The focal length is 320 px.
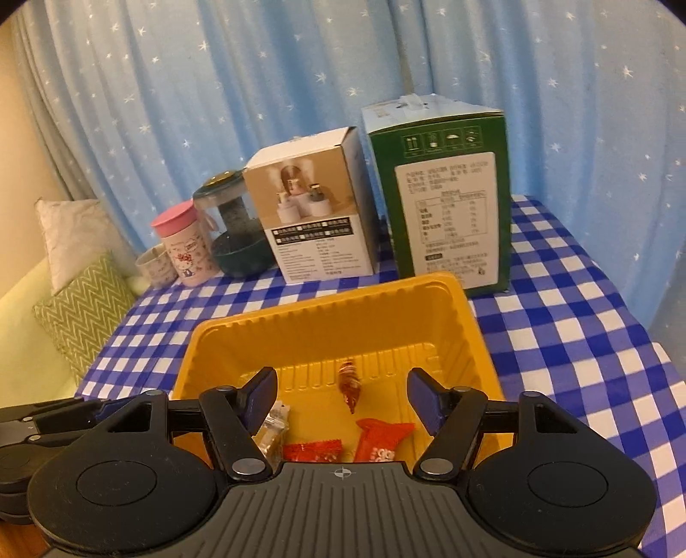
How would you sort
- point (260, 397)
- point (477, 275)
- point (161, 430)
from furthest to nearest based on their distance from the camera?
point (477, 275) > point (260, 397) > point (161, 430)

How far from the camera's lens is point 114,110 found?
2.426 feet

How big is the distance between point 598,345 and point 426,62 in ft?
1.706

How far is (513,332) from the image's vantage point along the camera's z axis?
0.971 ft

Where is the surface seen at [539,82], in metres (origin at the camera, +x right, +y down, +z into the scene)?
(0.350, -0.382, 0.392)

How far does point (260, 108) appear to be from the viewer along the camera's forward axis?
0.595 m

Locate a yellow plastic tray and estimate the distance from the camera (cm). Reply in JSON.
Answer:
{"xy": [326, 318], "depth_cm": 30.2}

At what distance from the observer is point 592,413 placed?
0.666 feet

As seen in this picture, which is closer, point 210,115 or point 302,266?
point 302,266

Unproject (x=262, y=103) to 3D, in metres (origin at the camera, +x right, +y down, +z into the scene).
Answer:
(-0.173, -0.419, 0.587)

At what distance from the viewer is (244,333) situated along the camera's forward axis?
31.6 cm

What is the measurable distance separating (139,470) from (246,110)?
0.757 meters

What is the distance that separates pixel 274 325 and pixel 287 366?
0.176 feet

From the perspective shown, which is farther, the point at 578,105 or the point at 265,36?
the point at 265,36

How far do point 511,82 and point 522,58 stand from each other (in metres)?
0.055

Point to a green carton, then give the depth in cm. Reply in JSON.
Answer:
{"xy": [446, 206], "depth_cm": 28.2}

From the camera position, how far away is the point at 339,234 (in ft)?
1.324

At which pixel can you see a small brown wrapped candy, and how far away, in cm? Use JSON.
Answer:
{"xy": [348, 384], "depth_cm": 28.4}

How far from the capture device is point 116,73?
589mm

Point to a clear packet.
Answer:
(270, 434)

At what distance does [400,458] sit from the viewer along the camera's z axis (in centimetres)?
23.4
